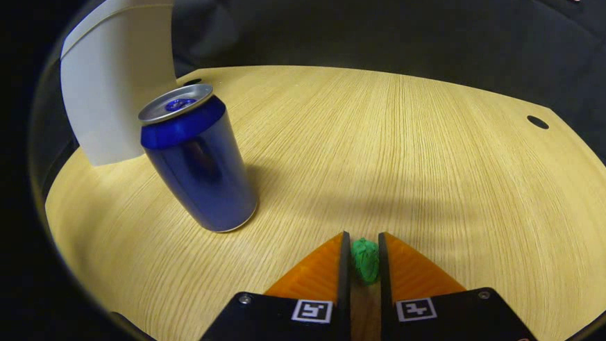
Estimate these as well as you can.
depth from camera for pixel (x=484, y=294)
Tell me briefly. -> 52 millimeters from the camera.
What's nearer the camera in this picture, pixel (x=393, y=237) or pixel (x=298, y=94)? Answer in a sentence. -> Pixel (x=393, y=237) sits closer.
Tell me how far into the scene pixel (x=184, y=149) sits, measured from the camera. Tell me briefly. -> About 113 millimeters.
